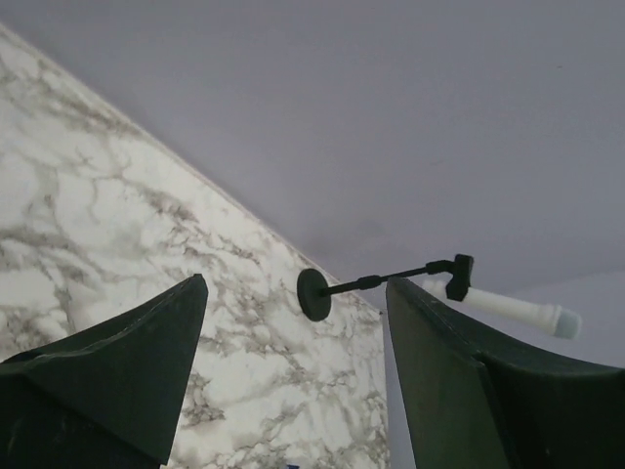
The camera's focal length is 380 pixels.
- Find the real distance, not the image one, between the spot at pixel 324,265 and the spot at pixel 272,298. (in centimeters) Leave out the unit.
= 21.0
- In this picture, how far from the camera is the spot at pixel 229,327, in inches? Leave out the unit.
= 22.3
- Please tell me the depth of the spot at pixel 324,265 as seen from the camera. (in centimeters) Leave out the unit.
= 85.6
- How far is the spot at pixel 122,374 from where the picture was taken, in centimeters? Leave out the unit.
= 8.4
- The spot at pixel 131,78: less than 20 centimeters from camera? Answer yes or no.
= No
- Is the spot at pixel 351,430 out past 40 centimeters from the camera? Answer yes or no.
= Yes
